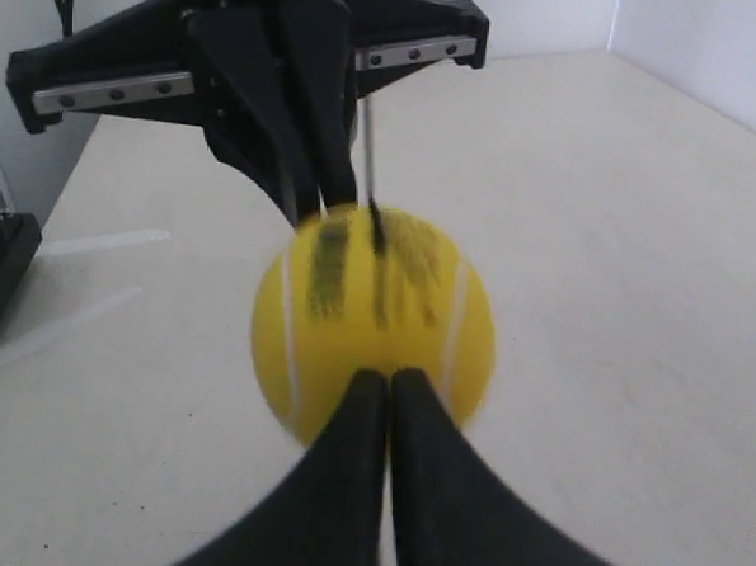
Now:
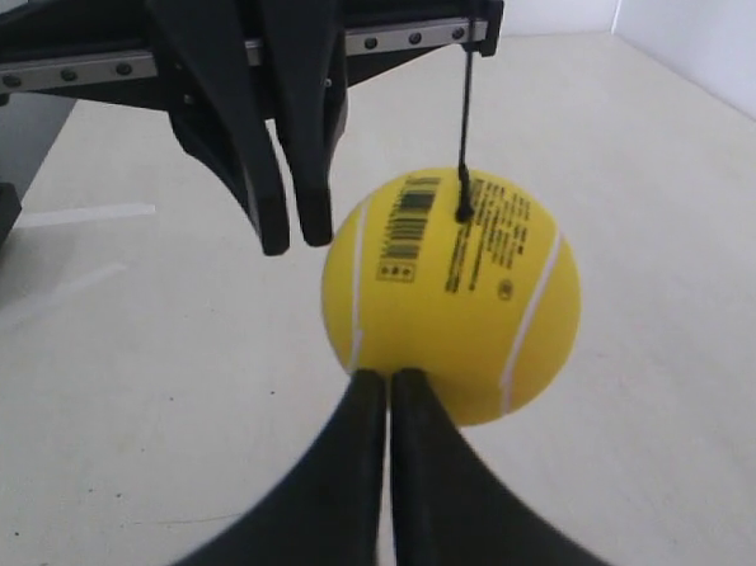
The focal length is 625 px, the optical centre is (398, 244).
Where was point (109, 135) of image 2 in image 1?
[123, 165]
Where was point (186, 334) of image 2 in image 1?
[202, 353]
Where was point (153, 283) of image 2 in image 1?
[169, 305]
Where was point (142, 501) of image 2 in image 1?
[165, 513]
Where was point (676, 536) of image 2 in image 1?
[681, 533]
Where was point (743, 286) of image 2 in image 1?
[743, 290]
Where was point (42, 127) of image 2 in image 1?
[57, 160]
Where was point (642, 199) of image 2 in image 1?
[641, 210]
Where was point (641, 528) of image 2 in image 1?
[646, 526]
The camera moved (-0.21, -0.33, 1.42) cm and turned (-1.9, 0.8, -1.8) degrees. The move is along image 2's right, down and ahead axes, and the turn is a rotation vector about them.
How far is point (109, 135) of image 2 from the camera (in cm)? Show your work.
Same point in image 1: (123, 165)
Lens distortion: small
Without the rotation = (123, 165) rotated by (1.9, -0.8, 1.8) degrees = (114, 134)
Disparity in x = 114 - 109 = 5 px, too small to triangulate
Estimated depth ≈ 60.7 cm
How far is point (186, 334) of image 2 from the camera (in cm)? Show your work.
Same point in image 1: (202, 353)
Lens distortion: small
Without the rotation = (202, 353) rotated by (1.9, -0.8, 1.8) degrees = (190, 326)
Disparity in y = 326 - 334 = -8 px, too small to triangulate
Estimated depth ≈ 38.2 cm
